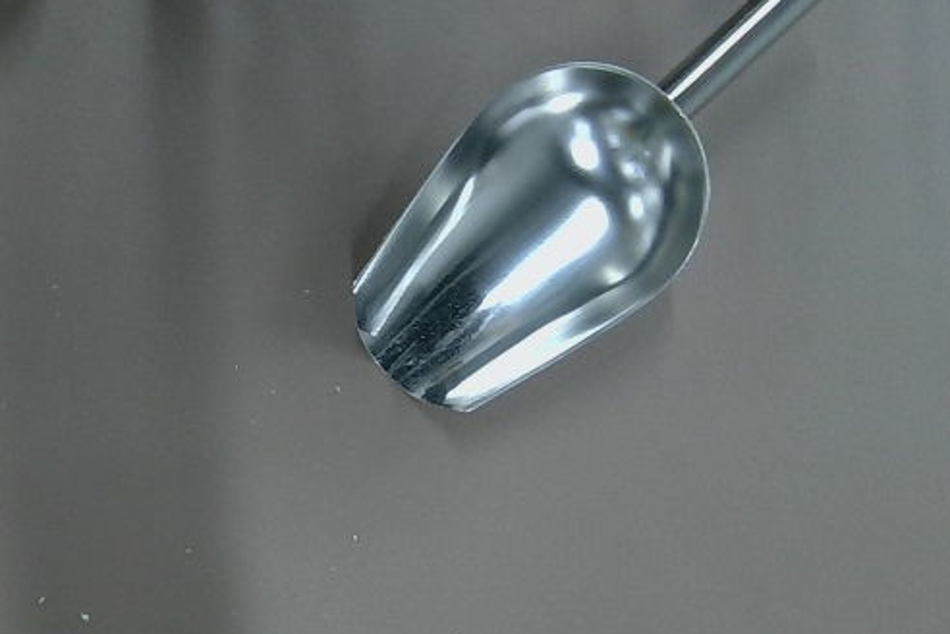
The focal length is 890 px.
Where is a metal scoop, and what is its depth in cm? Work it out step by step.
Pixel: (562, 207)
Edges: (549, 70), (701, 223)
Apparent size = sqrt((701 - 549)^2 + (223 - 70)^2) = 216 px
Real size: about 8.2 cm
Distance = focal length * real size / apparent size = 890 * 8.2 / 216 = 33.8 cm
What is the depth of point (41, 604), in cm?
37.6
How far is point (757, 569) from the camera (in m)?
0.379
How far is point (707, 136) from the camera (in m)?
0.378
